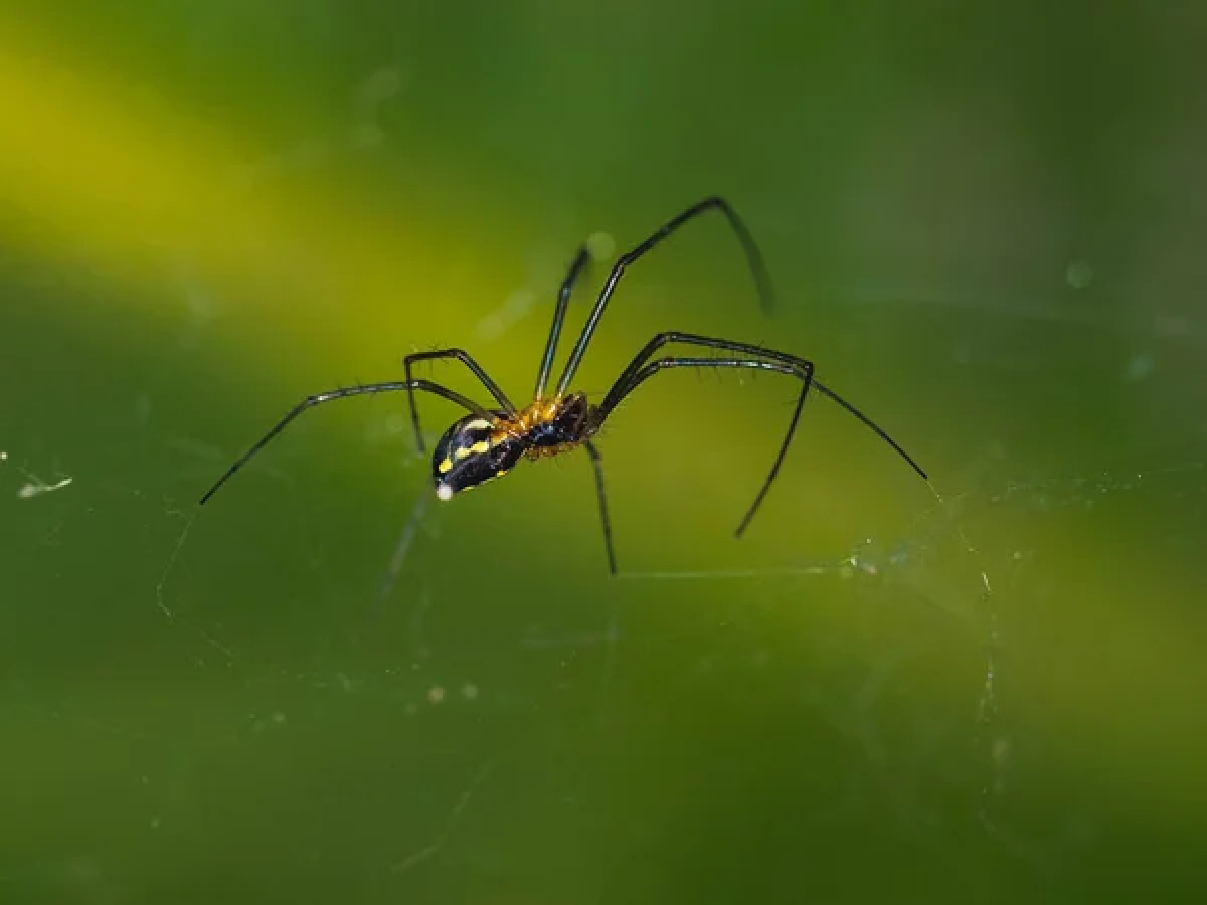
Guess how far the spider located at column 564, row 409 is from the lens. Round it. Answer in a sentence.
Along the camera's viewing axis, the spider located at column 564, row 409 is 10cm out.
